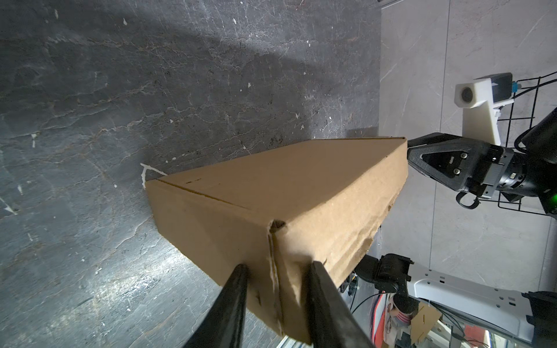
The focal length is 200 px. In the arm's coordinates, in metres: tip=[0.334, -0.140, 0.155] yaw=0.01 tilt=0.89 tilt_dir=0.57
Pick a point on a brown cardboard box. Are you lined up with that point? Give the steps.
Brown cardboard box: at (333, 192)
Spot straight below the gripper: (168, 215)
Error right in the picture ≈ 0.031 m
Error up in the picture ≈ 0.036 m
Picture right, in the arm's axes = (cos(yaw), sin(yaw)) = (cos(0.01), sin(0.01)) = (1.000, 0.010)
Picture up, in the arm's axes = (-sin(yaw), cos(yaw)) = (-0.010, 1.000)
Move = error right · picture right + error up · picture up = 0.031 · (1.000, 0.010) + 0.036 · (-0.010, 1.000) = (0.031, 0.036) m
Goal = tip + move = (0.334, -0.140) + (0.031, 0.036) = (0.365, -0.104) m
Length of the move = √(0.031² + 0.036²) = 0.048 m
Lined up (within 0.02 m)? 0.048 ≥ 0.02, so no
